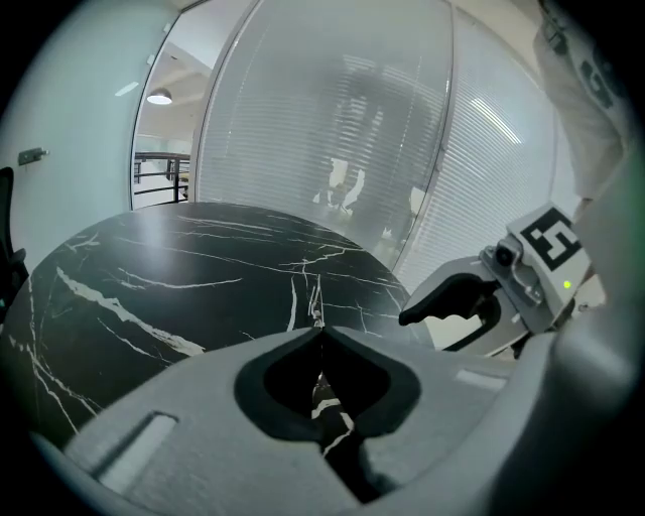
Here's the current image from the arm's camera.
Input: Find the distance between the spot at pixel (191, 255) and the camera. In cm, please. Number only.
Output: 21.2
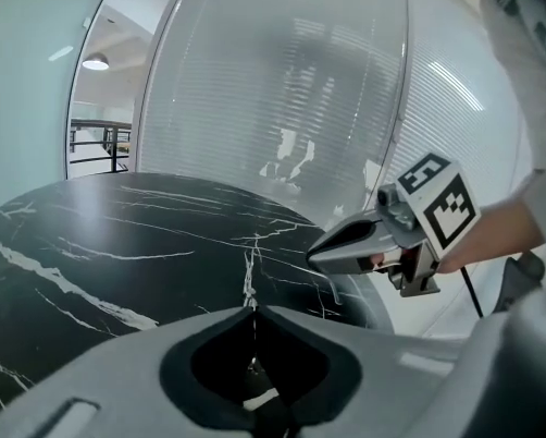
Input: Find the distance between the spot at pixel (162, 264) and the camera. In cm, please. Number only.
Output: 16.7
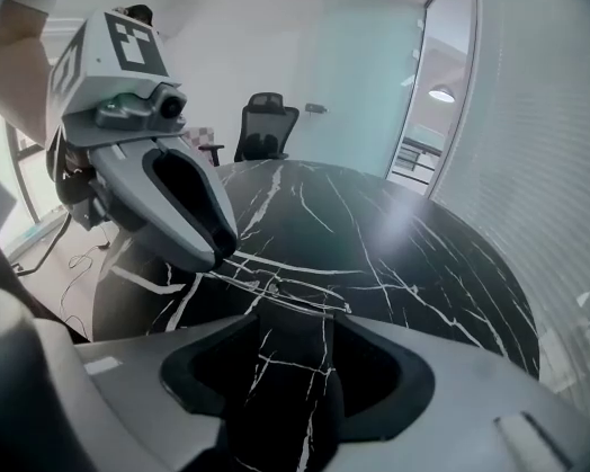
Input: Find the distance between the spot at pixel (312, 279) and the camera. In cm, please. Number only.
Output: 17.3
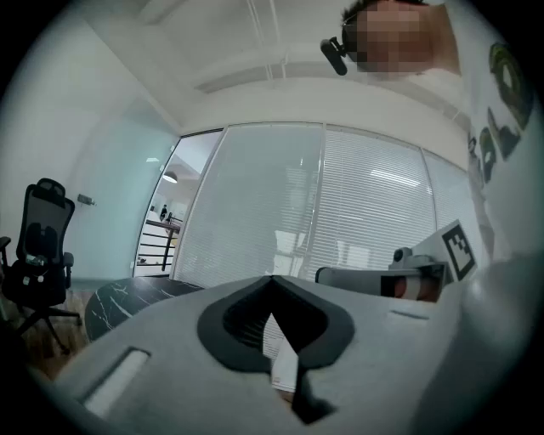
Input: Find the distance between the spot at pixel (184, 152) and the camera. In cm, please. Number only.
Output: 180.5
